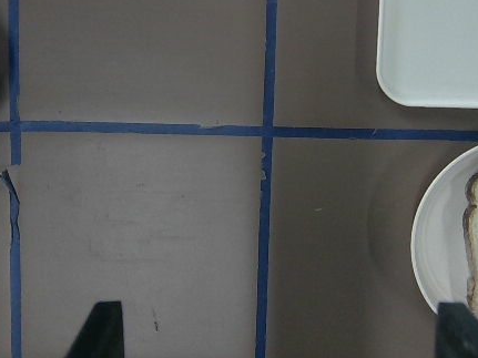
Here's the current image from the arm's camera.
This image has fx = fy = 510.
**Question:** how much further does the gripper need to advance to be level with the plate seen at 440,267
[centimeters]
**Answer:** 31.7 cm

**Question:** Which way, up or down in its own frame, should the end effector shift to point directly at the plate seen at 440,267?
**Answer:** down

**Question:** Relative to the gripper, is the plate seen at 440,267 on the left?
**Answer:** nope

